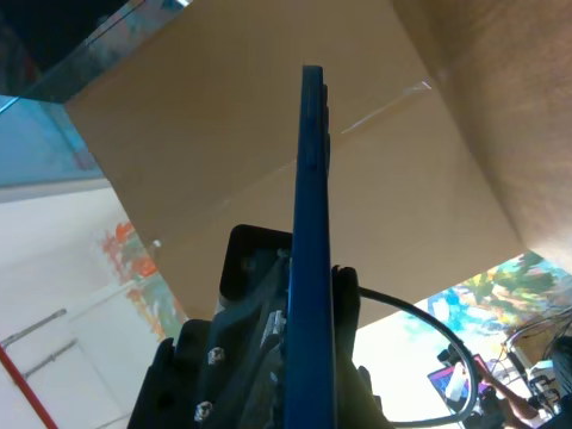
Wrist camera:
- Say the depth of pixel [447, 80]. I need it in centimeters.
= 65.5
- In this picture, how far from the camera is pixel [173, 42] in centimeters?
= 84.1
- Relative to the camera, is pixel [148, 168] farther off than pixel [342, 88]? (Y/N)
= Y
